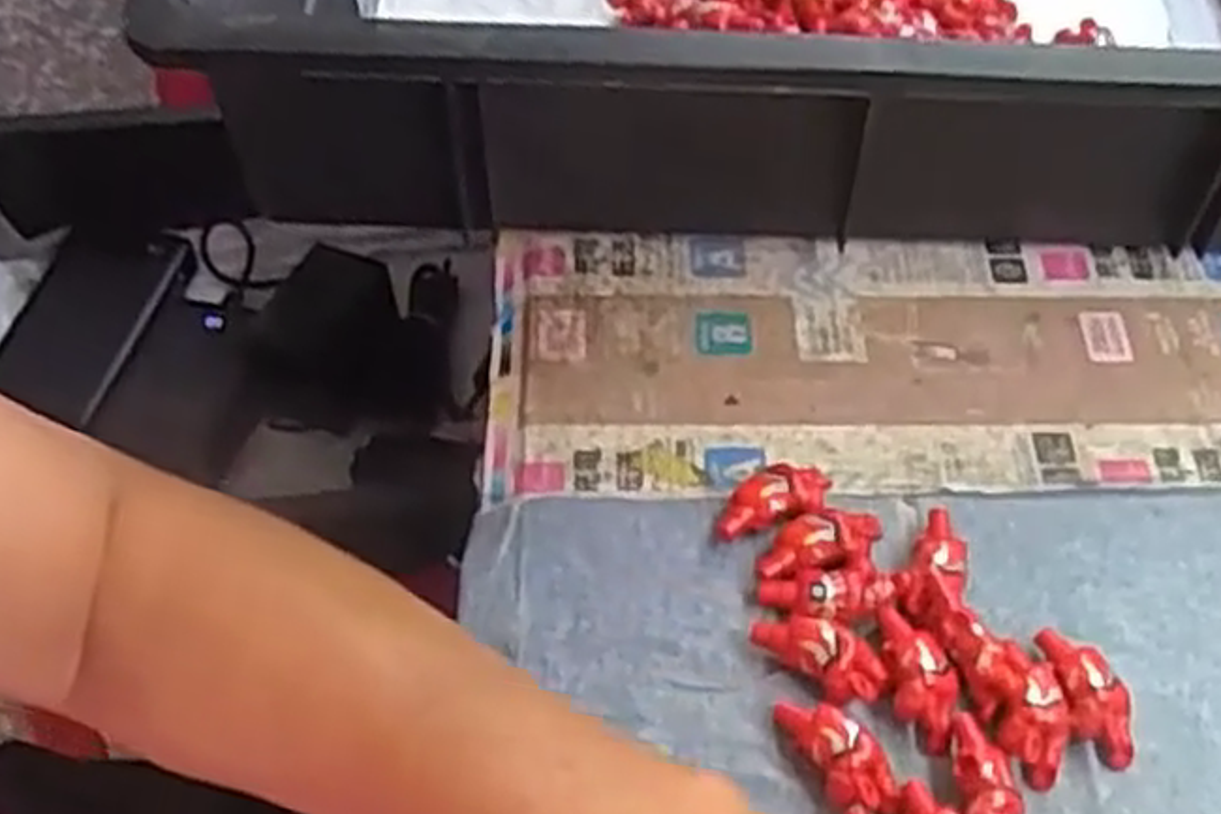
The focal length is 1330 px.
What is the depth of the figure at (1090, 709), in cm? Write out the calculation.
Edge pixels: (1057, 631), (1118, 770)
Actual span: about 4.3 cm
Span in pixels = sqrt((1118 - 1057)^2 + (770 - 631)^2) = 152 px
Depth = focal length * actual span / span in pixels = 1330 * 4.3 / 152 = 37.6 cm
